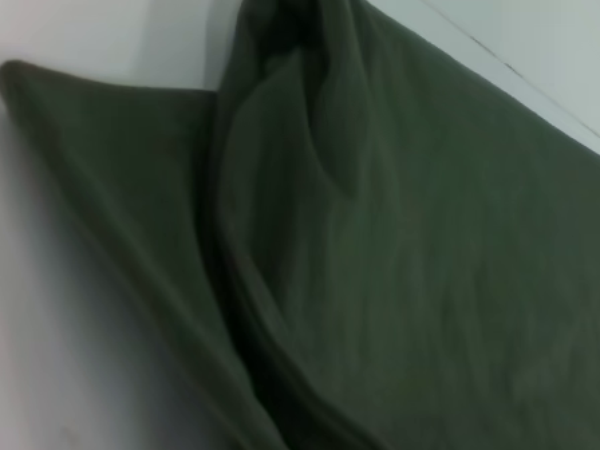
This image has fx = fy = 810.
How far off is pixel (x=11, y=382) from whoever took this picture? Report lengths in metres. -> Its depth is about 0.185 m.
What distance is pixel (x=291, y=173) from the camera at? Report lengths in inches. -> I'd estimate 10.3 in.
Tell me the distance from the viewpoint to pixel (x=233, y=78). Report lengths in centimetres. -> It's about 26.2 cm away.
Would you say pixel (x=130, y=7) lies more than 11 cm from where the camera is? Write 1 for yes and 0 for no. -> 1
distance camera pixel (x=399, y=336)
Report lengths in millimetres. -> Somewhere near 283 mm.
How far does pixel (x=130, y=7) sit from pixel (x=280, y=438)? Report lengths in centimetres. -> ~13.6 cm
